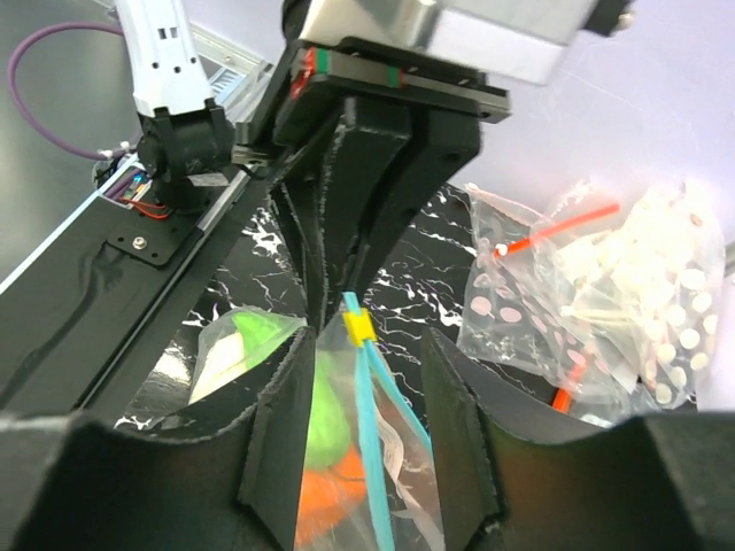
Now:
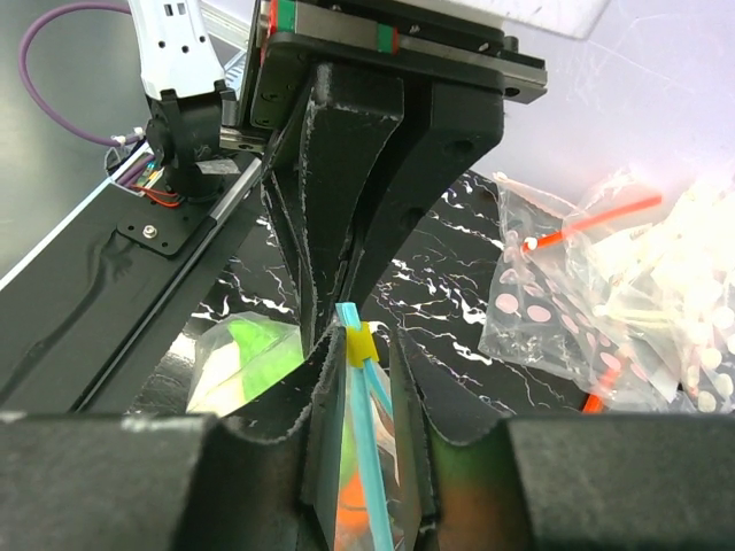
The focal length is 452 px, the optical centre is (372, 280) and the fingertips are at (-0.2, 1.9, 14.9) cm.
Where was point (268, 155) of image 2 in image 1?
[278, 168]
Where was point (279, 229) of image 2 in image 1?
[285, 232]
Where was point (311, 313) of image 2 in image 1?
[321, 302]
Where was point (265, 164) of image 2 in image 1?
[276, 176]
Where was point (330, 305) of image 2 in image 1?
[338, 294]
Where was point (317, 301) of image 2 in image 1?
[328, 291]
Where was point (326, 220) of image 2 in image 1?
[340, 220]
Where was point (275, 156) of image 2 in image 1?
[288, 169]
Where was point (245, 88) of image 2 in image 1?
[265, 112]
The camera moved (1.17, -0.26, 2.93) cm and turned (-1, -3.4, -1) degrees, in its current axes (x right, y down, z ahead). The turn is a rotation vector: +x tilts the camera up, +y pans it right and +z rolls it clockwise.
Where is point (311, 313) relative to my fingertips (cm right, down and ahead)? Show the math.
In image 1: (321, 302)
Lens distortion: small
With the camera's turn undone = (321, 302) rotated by (1, 3.4, 1) degrees = (348, 293)
Shift in x = 348 − 311 = 37 px
Pixels from centre = 348 − 372 = -24 px
Depth = (focal length × move right − pixels from centre × move ahead) ÷ shift = (452 × 1.17 − (-24) × 2.93) ÷ 37 = (528.84 − (-70.32)) ÷ 37 = 599.16 ÷ 37 = 16.2 cm
Right of the camera = (x − centre x) × depth ÷ focal length = (311 − 372) × 16.2 ÷ 452 = -2.2 cm
Down from the camera = (y − centre y) × depth ÷ focal length = (313 − 280) × 16.2 ÷ 452 = 1.2 cm
Offset = (right, down, depth) − fingertips = (-2.2, 1.2, 16.2) − (-0.2, 1.9, 14.9) = (-2.0, -0.7, 1.3) cm
If I closed now, would that point be between the fingertips? maybe
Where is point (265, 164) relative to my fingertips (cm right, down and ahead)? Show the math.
In image 1: (276, 176)
Lens distortion: small
With the camera's turn undone = (276, 176) rotated by (1, 3.4, 1) degrees = (305, 167)
Shift in x = 305 − 265 = 40 px
Pixels from centre = 305 − 372 = -67 px
Depth = (focal length × move right − pixels from centre × move ahead) ÷ shift = (452 × 1.17 − (-67) × 2.93) ÷ 40 = (528.84 − (-196.31)) ÷ 40 = 725.15 ÷ 40 = 18.1 cm
Right of the camera = (x − centre x) × depth ÷ focal length = (265 − 372) × 18.1 ÷ 452 = -4.3 cm
Down from the camera = (y − centre y) × depth ÷ focal length = (164 − 280) × 18.1 ÷ 452 = -4.6 cm
Offset = (right, down, depth) − fingertips = (-4.3, -4.6, 18.1) − (-0.2, 1.9, 14.9) = (-4.1, -6.5, 3.2) cm
If I closed now, would that point be between the fingertips? no
